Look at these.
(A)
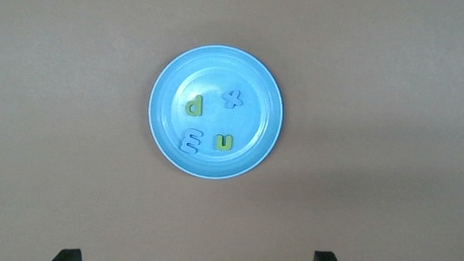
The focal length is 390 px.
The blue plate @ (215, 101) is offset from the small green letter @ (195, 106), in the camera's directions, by 3 cm right, 1 cm up and 0 cm forward.
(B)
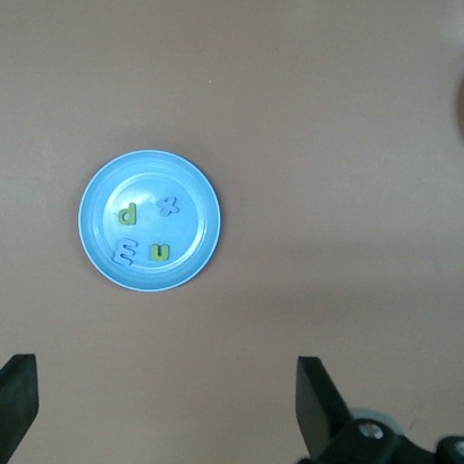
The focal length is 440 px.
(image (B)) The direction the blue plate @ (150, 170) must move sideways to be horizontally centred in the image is right.
